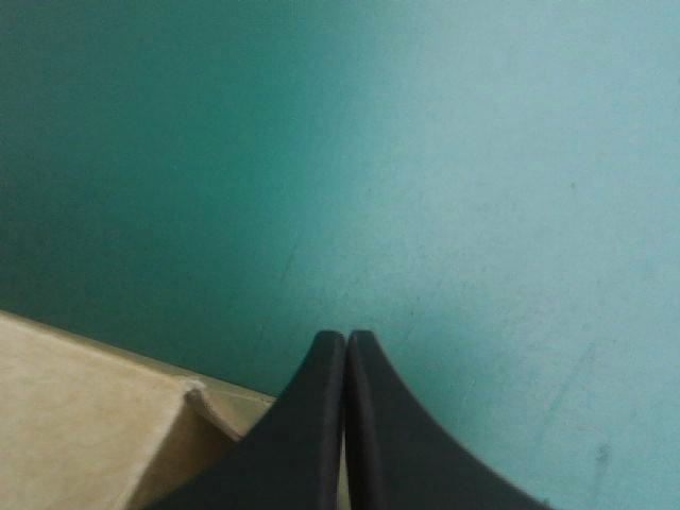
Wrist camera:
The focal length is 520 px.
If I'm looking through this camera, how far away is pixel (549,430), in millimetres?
That's 280 mm.
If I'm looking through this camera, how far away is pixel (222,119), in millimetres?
That's 348 mm.
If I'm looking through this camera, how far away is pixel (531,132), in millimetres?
That's 312 mm.
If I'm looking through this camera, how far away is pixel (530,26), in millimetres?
That's 326 mm.
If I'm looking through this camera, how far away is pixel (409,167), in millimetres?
That's 321 mm.
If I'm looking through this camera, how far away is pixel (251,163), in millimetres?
That's 338 mm.
